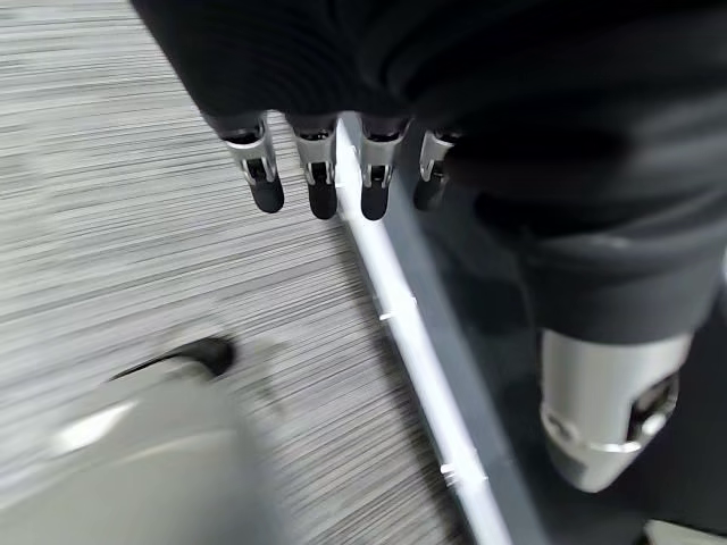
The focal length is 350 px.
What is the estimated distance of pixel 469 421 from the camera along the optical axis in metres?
0.546

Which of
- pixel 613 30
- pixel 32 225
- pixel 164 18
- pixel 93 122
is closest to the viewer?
pixel 613 30

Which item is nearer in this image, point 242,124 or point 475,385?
point 242,124

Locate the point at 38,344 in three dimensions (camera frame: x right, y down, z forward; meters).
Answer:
(-0.490, 0.077, 0.521)

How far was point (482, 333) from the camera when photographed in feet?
1.944

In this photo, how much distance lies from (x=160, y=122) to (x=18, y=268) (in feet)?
1.110

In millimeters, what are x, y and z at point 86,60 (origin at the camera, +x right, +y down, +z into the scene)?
(-521, -425, 645)

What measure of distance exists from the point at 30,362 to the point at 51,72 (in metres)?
0.510

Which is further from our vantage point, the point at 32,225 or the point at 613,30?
the point at 32,225

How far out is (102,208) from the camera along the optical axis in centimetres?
59.3

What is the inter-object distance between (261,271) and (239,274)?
0.128 ft

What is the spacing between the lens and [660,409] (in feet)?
0.213

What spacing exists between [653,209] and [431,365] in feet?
1.717

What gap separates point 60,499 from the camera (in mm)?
182

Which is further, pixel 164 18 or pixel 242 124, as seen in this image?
pixel 242 124

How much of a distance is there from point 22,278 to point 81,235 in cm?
10.1

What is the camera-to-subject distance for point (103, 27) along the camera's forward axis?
26.39 inches

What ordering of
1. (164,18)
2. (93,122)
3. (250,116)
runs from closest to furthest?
(164,18), (250,116), (93,122)

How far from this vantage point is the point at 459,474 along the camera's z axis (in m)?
0.533

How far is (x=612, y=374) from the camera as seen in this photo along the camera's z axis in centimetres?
6.2

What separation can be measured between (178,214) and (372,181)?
579 millimetres

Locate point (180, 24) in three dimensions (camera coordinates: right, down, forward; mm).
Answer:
(-33, -46, 61)

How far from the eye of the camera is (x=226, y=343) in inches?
23.65
